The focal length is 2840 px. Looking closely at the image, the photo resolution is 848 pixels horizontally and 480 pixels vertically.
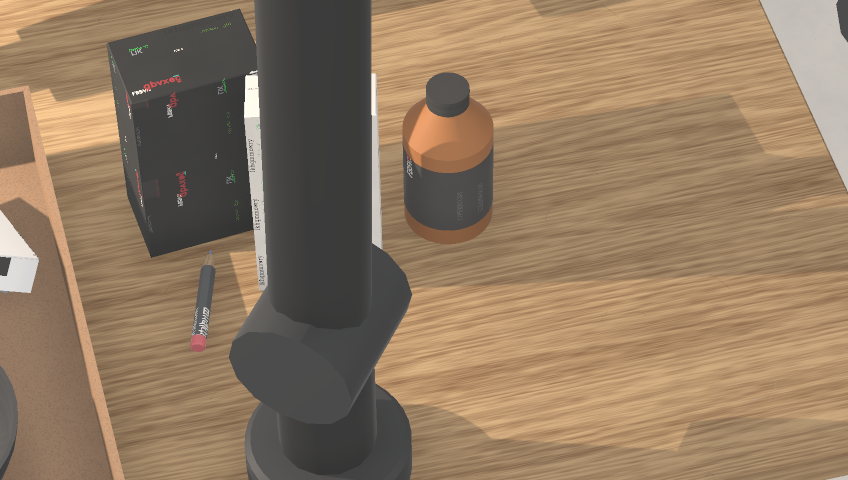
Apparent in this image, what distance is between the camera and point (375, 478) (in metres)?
1.839

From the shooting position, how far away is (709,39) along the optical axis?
214.1cm

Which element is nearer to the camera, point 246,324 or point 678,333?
point 246,324

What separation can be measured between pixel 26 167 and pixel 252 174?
24.1 cm

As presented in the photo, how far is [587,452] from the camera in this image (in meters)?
1.894

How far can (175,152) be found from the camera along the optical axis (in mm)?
1935

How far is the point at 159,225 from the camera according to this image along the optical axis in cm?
198.4

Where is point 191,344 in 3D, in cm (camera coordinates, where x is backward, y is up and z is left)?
(-194.6, -7.2, 15.9)

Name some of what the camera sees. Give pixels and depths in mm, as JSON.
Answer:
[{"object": "pencil", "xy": [203, 305], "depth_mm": 1966}, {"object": "bottle", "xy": [448, 163], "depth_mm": 1947}]

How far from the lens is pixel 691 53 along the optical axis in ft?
6.993

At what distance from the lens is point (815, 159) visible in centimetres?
206.1

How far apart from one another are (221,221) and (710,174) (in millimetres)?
355

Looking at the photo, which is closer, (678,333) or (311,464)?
(311,464)

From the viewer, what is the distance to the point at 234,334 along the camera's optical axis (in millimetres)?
1962

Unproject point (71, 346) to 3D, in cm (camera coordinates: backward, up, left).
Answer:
(-195.3, -7.3, 24.2)

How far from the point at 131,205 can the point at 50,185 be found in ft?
0.312

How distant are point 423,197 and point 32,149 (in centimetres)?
29.5

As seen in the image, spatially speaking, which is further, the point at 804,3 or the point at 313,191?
the point at 804,3
